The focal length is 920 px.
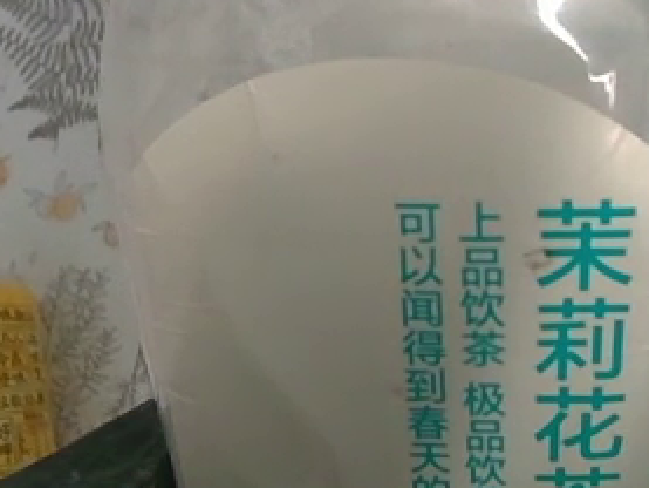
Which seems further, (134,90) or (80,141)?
(80,141)

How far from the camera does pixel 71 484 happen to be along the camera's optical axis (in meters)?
0.08

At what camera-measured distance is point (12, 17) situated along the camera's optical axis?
1.581 feet

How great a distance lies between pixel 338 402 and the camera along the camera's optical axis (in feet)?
0.24

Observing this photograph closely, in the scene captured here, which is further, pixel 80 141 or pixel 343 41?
pixel 80 141

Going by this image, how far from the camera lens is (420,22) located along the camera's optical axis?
62 mm

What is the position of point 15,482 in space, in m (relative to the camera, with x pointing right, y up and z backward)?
(-0.027, -0.021, -0.086)

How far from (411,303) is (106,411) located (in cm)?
37.9

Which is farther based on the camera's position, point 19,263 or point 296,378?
point 19,263

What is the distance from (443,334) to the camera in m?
0.07

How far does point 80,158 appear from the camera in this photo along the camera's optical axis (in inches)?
17.93

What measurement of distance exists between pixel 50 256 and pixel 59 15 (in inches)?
4.82

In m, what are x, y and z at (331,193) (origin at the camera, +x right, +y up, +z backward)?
(0.001, 0.004, -0.065)

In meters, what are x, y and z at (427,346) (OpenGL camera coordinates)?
(0.008, -0.008, -0.068)

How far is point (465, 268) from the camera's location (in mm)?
65

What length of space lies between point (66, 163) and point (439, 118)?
0.42 meters

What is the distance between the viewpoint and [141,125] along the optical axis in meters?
0.07

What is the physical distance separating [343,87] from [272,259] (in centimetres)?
1.4

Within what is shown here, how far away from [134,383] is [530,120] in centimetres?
38.4

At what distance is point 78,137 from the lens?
0.46m
